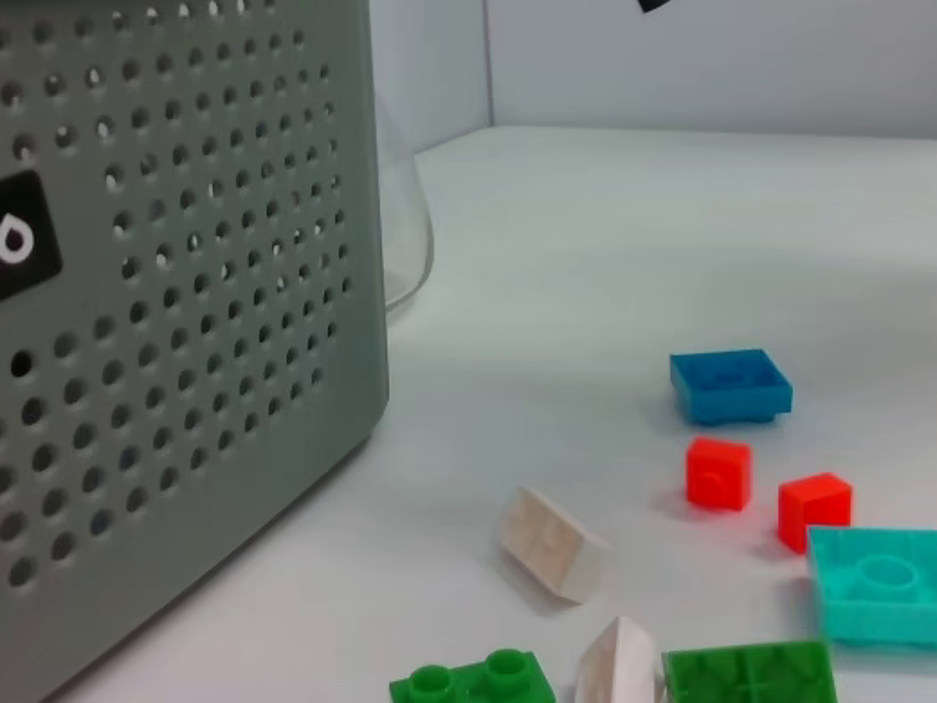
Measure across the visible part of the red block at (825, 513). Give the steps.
Actual span ≈ 1.7 cm
Opposite edges: (779, 513), (851, 513)
Span in pixels = 851 - 779 = 72 px
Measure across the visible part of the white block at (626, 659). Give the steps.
Actual span ≈ 1.7 cm
Opposite edges: (581, 659), (660, 659)
Span in pixels = 660 - 581 = 79 px
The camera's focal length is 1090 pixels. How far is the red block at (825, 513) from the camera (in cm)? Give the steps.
Distance = focal length × actual span / span in pixels = 1090 × 1.7 / 72 = 25.7 cm
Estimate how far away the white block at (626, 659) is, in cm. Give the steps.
Distance = focal length × actual span / span in pixels = 1090 × 1.7 / 79 = 23.5 cm
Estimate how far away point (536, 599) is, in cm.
26.8
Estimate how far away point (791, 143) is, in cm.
73.8
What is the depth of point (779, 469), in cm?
32.0
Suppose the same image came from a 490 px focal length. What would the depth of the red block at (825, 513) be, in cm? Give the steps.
Distance = focal length × actual span / span in pixels = 490 × 1.7 / 72 = 11.6 cm
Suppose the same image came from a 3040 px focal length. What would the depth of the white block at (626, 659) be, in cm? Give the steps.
Distance = focal length × actual span / span in pixels = 3040 × 1.7 / 79 = 65.4 cm
